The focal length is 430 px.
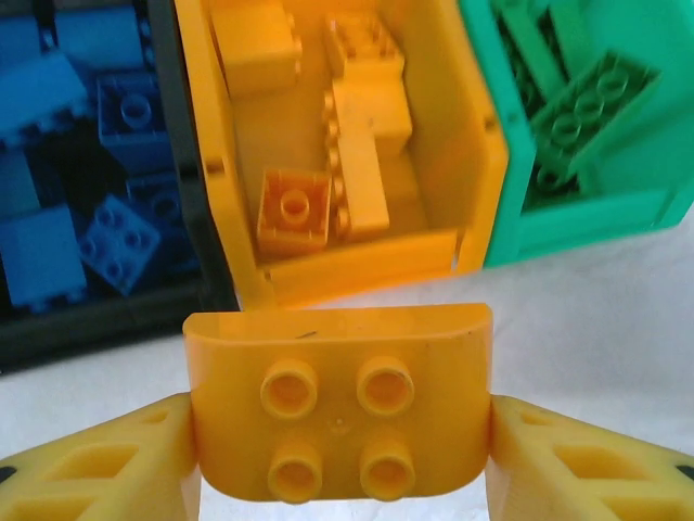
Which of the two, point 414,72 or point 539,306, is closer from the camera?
point 414,72

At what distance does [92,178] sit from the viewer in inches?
8.98

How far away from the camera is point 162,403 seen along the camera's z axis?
0.085 metres

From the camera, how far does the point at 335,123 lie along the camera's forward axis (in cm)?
22.0

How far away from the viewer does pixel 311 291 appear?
195 mm

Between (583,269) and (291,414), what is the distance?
0.243m

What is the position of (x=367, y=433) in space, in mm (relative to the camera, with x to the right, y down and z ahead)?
(5, 31, 77)

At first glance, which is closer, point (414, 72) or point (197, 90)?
point (197, 90)

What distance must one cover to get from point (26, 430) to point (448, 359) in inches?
8.93

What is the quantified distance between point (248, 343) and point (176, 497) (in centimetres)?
3.0

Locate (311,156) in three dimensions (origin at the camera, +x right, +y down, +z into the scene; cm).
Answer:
(-1.7, -6.0, 24.5)

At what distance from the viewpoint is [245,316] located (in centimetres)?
8.4

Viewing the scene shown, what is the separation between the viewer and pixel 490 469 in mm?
85

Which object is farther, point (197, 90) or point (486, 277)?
point (486, 277)

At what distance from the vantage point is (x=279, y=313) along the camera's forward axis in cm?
8.5

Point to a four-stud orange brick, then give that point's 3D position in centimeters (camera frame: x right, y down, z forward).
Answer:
(339,418), at (0.0, 2.8, 7.6)

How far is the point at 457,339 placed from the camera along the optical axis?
0.074 metres

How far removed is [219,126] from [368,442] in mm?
130
